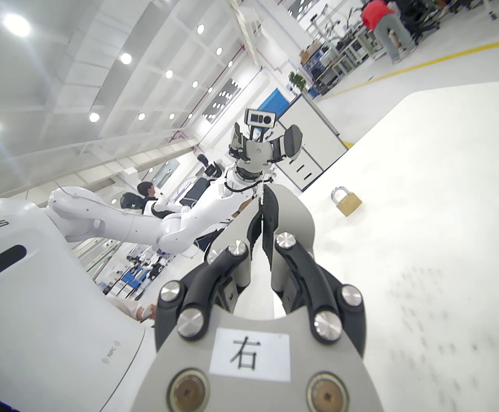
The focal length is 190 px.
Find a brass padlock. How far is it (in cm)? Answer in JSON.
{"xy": [351, 202], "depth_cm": 38.2}
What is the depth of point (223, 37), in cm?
497.4
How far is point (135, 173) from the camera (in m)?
5.164
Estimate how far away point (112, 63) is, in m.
2.985
